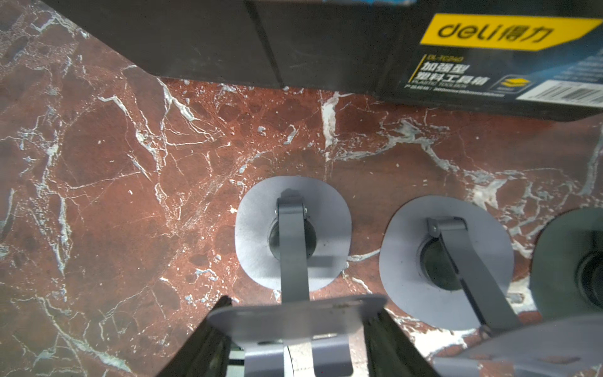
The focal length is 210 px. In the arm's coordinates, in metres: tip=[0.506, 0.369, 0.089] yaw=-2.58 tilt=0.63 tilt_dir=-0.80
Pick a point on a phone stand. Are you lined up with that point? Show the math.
Phone stand: pixel (293, 228)
Where the gripper would land, going straight down: (310, 271)
Gap right in the image: about -0.006 m
Gap up in the image: about 0.032 m
Image right, in the arm's axes = (cos(yaw), sin(yaw)) = (cos(-2.58), sin(-2.58)) = (-0.846, -0.533)
Image up, in the arm's axes = (-sin(yaw), cos(yaw)) = (0.533, -0.846)
Move = gap right * image right + gap up * image up = -0.006 * (-0.846, -0.533) + 0.032 * (0.533, -0.846) = (0.022, -0.024) m
Goal = tip + move = (0.506, 0.369) + (0.022, -0.024) = (0.528, 0.345) m
Length of the move = sqrt(0.022^2 + (-0.024)^2) = 0.033 m
Lined up (within 0.02 m)? 0.033 >= 0.02, so no
